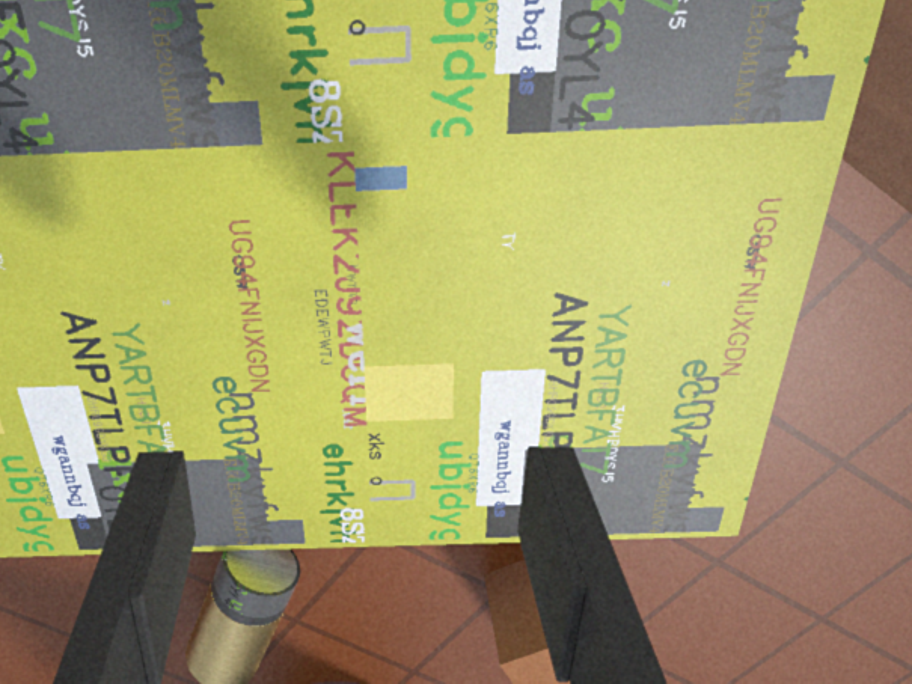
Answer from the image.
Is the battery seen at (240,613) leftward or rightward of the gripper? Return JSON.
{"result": "left"}
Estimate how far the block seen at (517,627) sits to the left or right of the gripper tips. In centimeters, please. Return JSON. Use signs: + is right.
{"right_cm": 5.2}
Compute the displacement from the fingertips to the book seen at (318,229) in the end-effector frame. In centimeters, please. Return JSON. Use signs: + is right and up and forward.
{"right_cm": -0.9, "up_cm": 2.5, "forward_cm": 6.7}
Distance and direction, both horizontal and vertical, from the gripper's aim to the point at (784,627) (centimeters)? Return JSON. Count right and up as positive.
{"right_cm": 15.7, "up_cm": -13.7}
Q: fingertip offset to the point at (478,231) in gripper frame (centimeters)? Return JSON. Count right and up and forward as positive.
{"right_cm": 3.1, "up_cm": 2.5, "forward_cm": 6.7}
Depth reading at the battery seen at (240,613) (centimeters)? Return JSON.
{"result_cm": 24.6}
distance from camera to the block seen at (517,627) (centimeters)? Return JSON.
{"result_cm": 24.9}
